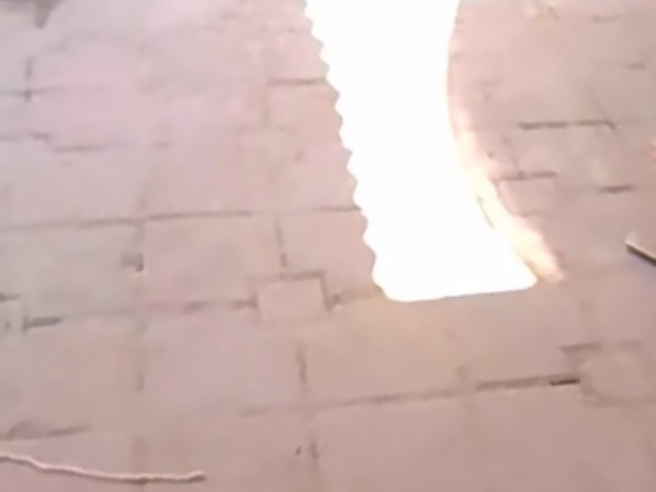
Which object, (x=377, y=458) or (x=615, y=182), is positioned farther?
(x=615, y=182)

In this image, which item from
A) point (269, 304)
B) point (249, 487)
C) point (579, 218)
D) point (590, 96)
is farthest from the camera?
point (590, 96)

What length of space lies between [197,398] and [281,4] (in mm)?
1211

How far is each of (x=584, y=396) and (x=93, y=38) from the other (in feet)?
4.253

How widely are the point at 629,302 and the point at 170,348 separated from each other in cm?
65.3

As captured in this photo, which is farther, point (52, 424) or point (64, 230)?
point (64, 230)

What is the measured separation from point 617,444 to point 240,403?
0.472 metres

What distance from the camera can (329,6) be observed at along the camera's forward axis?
89.73 inches

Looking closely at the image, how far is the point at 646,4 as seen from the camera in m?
2.353

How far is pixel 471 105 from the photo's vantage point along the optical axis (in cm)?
189.3

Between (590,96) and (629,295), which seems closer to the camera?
(629,295)

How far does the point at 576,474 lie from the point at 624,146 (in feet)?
2.591

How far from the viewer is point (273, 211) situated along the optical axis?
1639 mm

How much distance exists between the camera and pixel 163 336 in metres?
1.380

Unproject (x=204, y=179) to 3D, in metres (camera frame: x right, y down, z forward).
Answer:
(-0.200, -0.108, 1.709)

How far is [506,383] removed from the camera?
133.1 centimetres

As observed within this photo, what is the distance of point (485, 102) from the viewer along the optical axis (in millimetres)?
1906

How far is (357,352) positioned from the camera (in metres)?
1.381

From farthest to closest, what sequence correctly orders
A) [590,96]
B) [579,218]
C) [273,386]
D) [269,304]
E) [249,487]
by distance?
[590,96], [579,218], [269,304], [273,386], [249,487]

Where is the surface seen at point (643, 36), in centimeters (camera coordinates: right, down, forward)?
(67.9, -45.0, 219.3)

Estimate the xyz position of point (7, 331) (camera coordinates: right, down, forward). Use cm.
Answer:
(-42.2, 11.4, 138.7)

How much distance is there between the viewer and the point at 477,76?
2000mm

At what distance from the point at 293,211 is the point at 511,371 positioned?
0.469 meters
